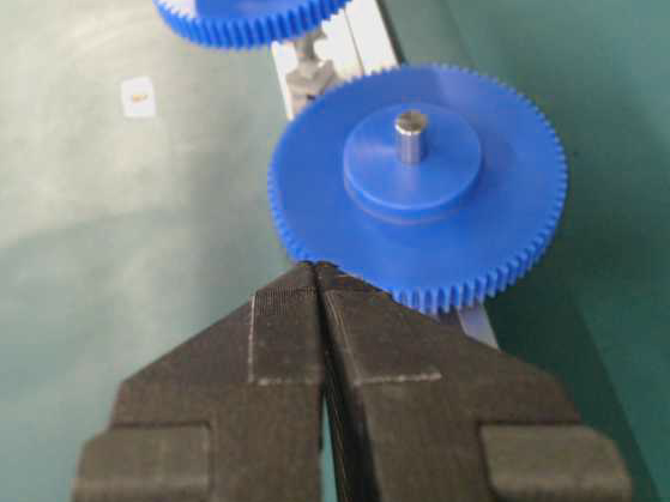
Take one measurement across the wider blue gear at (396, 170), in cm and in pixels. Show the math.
Real size ≈ 11.9 cm
Edge pixels: (289, 126), (551, 234)
Size in pixels = sqrt((551 - 289)^2 + (234 - 126)^2) = 283 px
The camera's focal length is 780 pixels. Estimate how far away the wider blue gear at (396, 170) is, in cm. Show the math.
Depth = focal length * real size / size in pixels = 780 * 11.9 / 283 = 32.8 cm
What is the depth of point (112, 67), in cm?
45.1
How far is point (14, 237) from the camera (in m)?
0.394
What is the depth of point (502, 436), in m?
0.082
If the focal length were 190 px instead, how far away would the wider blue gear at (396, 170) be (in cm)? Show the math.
Depth = focal length * real size / size in pixels = 190 * 11.9 / 283 = 8.0 cm
